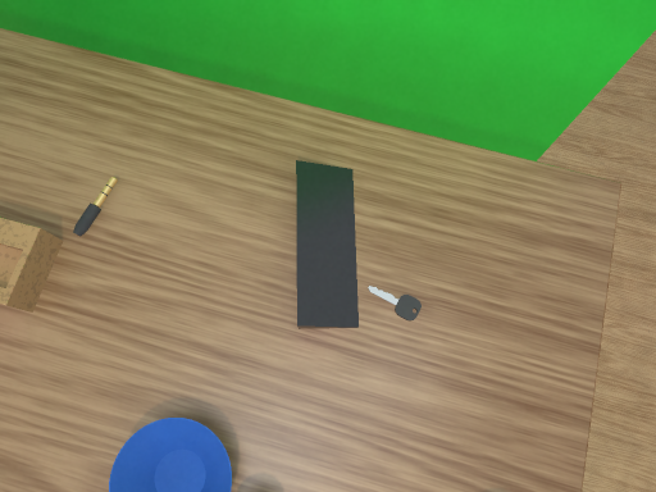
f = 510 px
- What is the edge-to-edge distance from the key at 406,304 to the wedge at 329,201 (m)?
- 0.01 m.
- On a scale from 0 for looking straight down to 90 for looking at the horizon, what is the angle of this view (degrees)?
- 16°.
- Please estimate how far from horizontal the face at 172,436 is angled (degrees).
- 46°.
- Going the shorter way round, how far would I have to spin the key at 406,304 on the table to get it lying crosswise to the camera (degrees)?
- 28°.
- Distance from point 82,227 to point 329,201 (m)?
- 0.21 m.
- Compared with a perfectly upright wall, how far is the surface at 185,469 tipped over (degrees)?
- 90°.
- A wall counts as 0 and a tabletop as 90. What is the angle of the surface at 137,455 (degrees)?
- 44°.
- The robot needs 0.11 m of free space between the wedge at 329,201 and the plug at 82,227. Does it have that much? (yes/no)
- Yes.
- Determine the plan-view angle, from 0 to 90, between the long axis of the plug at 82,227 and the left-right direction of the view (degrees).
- 63°.
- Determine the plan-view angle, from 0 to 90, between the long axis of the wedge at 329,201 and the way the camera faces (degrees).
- 2°.
